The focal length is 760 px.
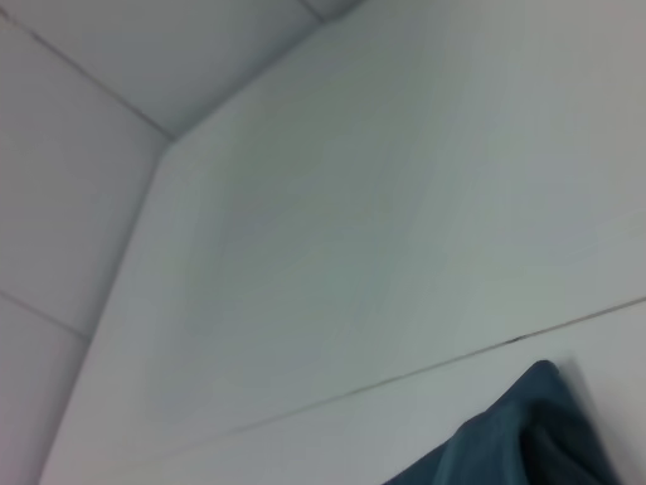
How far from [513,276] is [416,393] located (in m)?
0.104

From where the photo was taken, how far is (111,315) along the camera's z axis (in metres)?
1.047

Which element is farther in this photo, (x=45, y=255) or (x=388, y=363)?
(x=45, y=255)

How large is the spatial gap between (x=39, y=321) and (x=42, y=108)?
1.021 ft

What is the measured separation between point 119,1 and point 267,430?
0.681 m

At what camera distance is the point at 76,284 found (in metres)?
1.073

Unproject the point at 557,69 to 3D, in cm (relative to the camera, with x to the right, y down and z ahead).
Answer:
(18.3, -13.5, 60.0)

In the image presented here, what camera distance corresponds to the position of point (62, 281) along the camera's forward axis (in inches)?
41.72

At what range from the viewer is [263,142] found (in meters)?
0.964

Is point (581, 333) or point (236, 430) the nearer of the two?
point (581, 333)

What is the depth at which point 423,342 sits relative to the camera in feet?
1.788

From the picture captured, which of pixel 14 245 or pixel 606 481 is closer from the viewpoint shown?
pixel 606 481

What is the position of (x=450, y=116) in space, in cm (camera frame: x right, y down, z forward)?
(11.3, -11.2, 67.8)

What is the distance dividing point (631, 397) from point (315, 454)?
25.0 centimetres

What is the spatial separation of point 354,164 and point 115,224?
0.512m

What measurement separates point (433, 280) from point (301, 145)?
0.353 metres

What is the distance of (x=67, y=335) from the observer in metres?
1.043

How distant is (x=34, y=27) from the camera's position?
111.1 cm

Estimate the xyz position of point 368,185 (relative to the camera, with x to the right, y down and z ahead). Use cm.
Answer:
(4.3, -5.4, 72.0)

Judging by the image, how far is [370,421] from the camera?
1.778 feet

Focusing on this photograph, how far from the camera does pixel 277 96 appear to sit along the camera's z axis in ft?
3.326

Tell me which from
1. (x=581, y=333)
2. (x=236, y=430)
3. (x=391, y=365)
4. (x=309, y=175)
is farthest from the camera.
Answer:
(x=309, y=175)

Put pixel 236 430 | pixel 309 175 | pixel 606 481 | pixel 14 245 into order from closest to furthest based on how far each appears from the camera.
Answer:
pixel 606 481, pixel 236 430, pixel 309 175, pixel 14 245
